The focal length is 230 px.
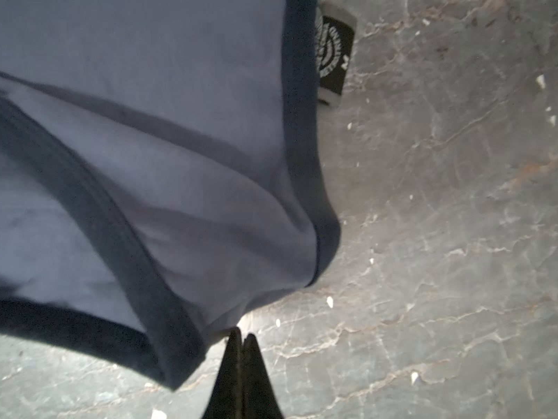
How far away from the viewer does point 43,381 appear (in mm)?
100

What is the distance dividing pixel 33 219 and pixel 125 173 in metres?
0.043

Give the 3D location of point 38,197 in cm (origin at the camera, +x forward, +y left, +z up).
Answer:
(8.3, 9.9, 0.5)

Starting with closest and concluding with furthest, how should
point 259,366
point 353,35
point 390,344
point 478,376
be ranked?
point 259,366
point 353,35
point 390,344
point 478,376

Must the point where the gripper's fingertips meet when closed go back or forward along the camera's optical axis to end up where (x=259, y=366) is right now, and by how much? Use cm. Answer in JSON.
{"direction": "back", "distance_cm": 1.8}

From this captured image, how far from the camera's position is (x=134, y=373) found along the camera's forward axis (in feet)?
0.368

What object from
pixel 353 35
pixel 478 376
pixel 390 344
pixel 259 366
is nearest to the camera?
pixel 259 366

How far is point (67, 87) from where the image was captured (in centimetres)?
8.6

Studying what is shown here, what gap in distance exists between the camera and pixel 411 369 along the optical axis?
164 mm

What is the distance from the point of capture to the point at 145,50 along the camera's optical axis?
3.68 inches

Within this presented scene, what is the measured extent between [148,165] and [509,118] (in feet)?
0.681

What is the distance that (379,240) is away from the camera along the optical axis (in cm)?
14.6

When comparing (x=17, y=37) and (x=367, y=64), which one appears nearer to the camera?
(x=17, y=37)

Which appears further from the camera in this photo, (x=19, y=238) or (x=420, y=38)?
(x=420, y=38)

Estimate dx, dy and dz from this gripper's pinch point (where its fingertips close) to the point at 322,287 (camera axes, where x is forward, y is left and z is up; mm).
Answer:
(45, -38, 8)

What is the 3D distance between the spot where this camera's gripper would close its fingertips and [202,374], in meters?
0.052

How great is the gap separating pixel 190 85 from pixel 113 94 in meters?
0.033

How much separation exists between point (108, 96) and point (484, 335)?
0.842ft

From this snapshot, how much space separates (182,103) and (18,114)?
0.064 m

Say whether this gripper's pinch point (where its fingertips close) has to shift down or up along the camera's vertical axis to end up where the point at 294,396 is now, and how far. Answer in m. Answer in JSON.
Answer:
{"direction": "down", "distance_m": 0.053}

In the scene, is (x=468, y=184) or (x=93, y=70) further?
(x=468, y=184)

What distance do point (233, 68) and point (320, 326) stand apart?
0.137m

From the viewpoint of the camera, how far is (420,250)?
0.155 metres

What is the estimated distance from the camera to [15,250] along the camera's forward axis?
8.6cm

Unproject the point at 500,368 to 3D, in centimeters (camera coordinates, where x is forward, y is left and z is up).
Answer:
(18.5, -15.0, -10.2)

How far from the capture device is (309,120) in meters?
0.120

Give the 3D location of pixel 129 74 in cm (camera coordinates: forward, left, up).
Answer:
(9.2, 6.4, 5.4)
